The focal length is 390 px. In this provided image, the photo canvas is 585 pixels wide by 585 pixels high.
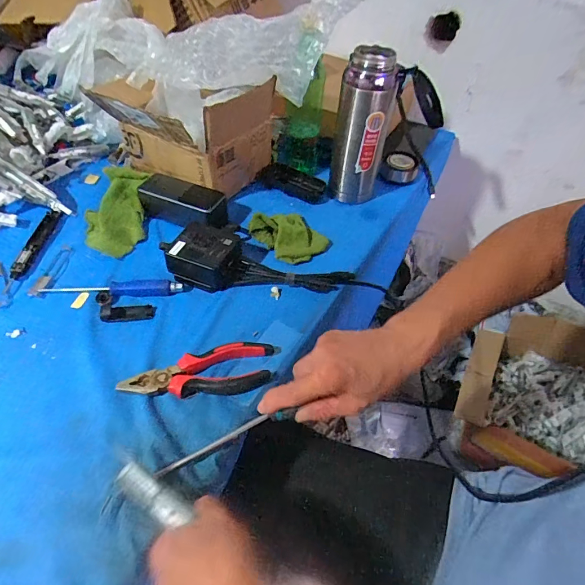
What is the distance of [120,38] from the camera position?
2.266 feet

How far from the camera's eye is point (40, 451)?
370mm

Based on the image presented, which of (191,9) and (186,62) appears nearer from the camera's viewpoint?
(186,62)

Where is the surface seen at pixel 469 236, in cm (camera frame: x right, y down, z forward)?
(46.0, -14.6, 100.7)

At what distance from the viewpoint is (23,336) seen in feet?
1.495

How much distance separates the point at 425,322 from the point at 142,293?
1.123ft

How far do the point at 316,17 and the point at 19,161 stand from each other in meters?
0.478

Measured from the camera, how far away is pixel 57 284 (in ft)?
1.648

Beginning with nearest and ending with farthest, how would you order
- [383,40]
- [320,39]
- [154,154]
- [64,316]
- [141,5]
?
[64,316], [320,39], [154,154], [141,5], [383,40]

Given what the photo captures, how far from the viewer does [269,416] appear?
37.7cm

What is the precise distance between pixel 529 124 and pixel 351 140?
0.444 m

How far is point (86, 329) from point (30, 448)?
0.454 feet

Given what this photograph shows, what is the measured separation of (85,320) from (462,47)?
82.5cm

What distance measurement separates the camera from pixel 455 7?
73.5 centimetres

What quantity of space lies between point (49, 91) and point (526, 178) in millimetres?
1043

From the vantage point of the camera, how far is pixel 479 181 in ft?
2.992

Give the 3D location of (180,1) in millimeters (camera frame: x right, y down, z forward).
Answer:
(-192, -497, 663)

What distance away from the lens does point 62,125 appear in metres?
0.668

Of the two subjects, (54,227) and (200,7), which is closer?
(54,227)

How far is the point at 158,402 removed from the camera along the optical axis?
40.6 cm

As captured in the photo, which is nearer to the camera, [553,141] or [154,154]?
[154,154]

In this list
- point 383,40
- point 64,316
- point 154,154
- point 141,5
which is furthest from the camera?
point 383,40

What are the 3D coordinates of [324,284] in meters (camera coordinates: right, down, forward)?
(0.044, -0.010, 0.521)
